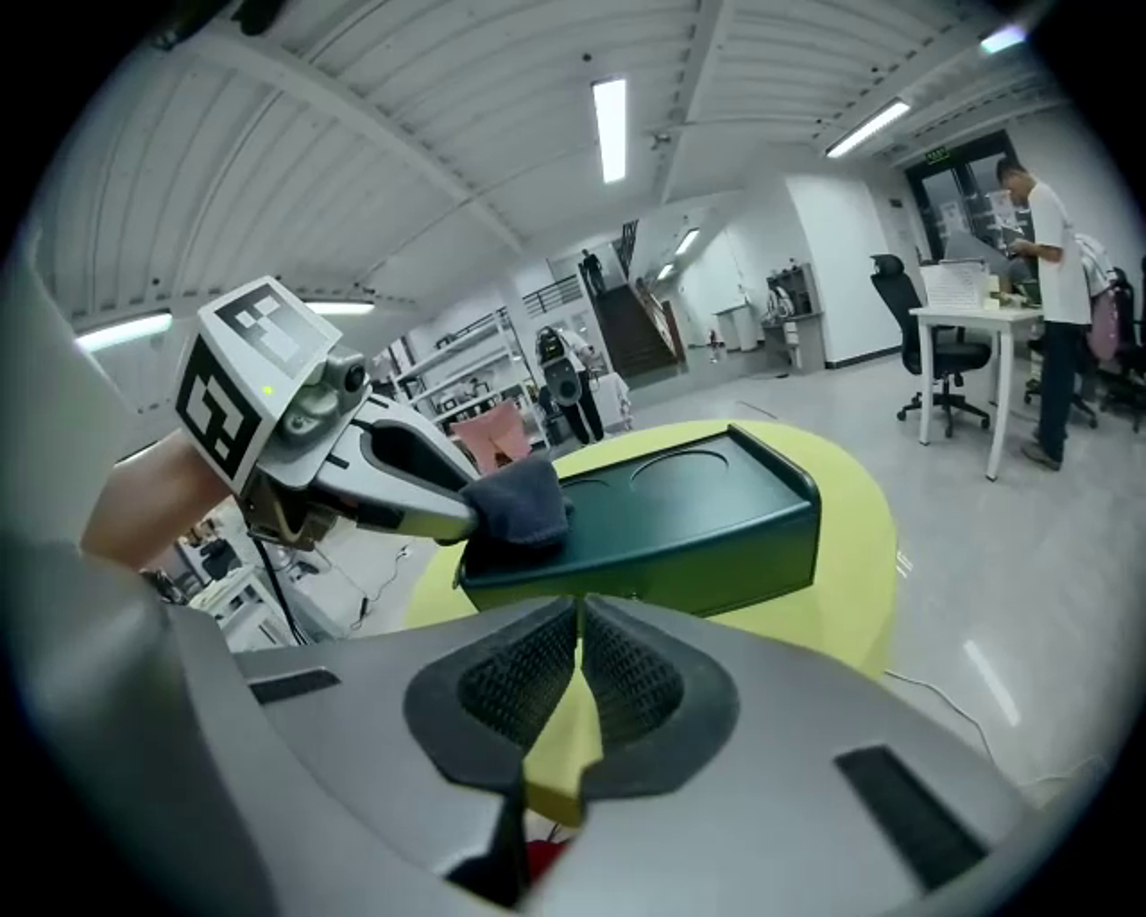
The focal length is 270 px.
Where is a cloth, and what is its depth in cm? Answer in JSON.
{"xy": [520, 502], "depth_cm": 18.0}
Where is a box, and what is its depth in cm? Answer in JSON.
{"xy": [672, 509], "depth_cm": 18.7}
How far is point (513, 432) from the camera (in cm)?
261.7
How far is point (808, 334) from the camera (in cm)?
249.3
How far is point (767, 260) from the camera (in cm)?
277.4
